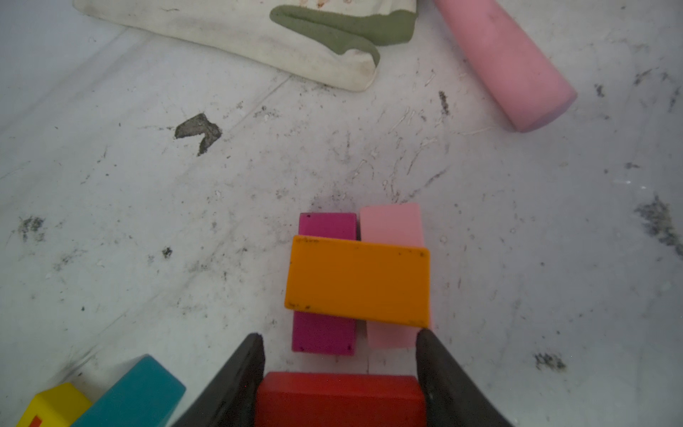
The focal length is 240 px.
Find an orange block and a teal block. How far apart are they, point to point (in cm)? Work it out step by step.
Orange block: at (352, 279), depth ≈ 9.8 cm
Teal block: at (141, 401), depth ≈ 11.5 cm
Gap in the image plane ≈ 11.7 cm
Depth gap = 11.5 - 9.8 = 1.7 cm
Straight-line distance = sqrt(gap in the image plane^2 + depth gap^2) = sqrt(11.7^2 + 1.7^2) = 11.8 cm
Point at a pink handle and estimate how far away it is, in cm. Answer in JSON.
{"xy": [532, 92], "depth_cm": 11.4}
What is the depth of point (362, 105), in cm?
14.7
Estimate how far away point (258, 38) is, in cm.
15.5
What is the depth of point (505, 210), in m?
0.125
